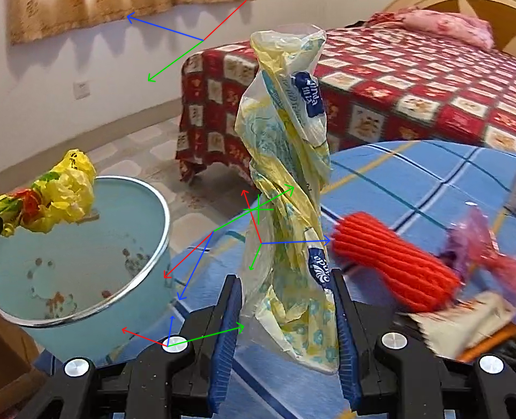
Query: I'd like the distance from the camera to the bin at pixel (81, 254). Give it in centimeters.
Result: approx. 41 cm
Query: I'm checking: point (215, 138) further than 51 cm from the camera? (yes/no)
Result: yes
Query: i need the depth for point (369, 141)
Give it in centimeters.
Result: approx. 70 cm
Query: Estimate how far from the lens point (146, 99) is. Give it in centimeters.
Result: approx. 183 cm
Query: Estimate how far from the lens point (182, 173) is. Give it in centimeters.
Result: approx. 138 cm
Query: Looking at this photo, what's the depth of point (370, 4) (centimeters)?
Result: approx. 226 cm
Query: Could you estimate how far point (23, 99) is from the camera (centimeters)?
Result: approx. 128 cm
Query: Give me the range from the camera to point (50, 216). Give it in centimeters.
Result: approx. 19 cm
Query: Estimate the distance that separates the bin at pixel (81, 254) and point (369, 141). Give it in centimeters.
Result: approx. 61 cm
